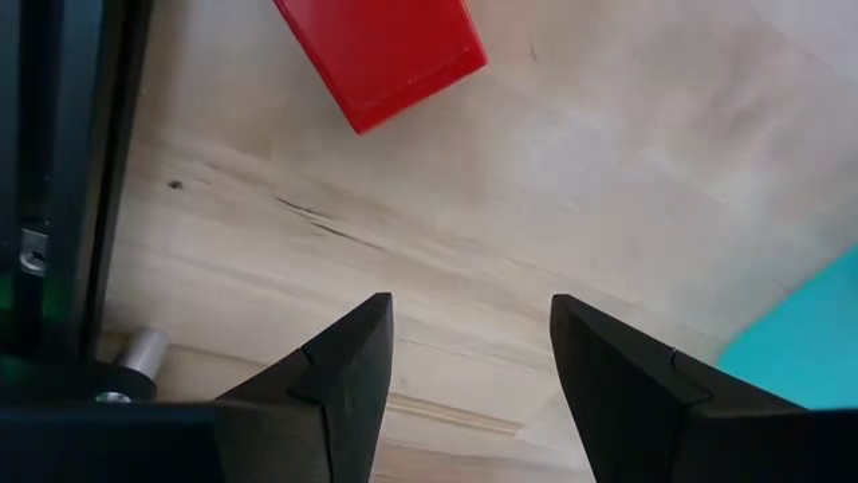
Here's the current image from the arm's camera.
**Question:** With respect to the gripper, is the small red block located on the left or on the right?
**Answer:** Left.

